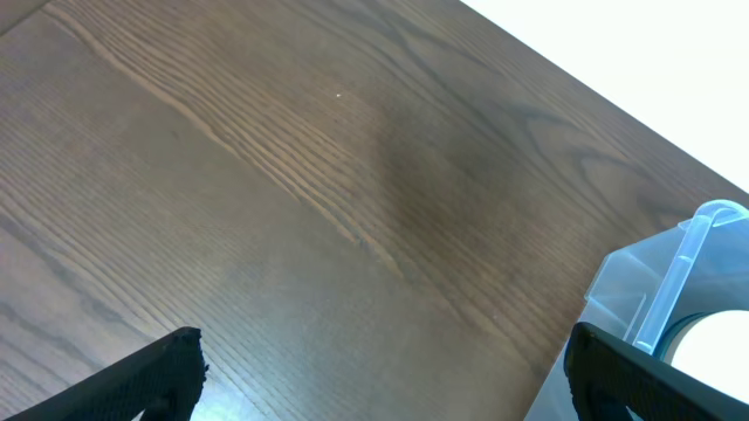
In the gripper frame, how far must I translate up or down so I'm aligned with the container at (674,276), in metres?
down 0.100 m
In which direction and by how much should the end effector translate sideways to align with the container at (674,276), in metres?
right 0.229 m
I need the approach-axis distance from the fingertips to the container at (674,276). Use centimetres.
16.7 cm
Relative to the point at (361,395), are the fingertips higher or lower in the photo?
higher
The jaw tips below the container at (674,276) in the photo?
yes
